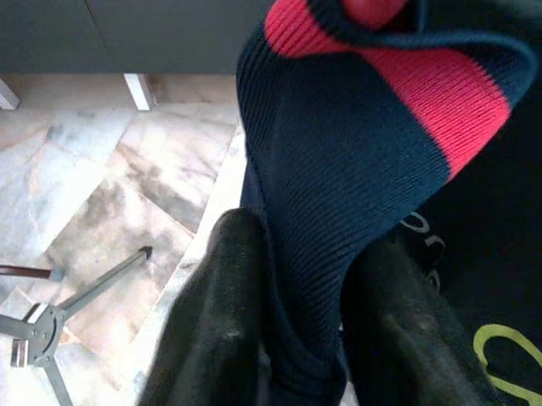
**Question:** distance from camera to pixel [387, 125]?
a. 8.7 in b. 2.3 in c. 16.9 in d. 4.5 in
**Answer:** b.

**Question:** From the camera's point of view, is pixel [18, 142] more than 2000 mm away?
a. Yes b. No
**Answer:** b.

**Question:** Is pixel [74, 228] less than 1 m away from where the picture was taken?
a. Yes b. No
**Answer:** a.

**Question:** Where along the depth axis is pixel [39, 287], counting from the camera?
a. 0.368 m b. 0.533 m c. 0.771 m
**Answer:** c.

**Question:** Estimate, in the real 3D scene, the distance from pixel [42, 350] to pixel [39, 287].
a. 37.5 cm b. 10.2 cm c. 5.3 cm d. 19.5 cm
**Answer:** a.

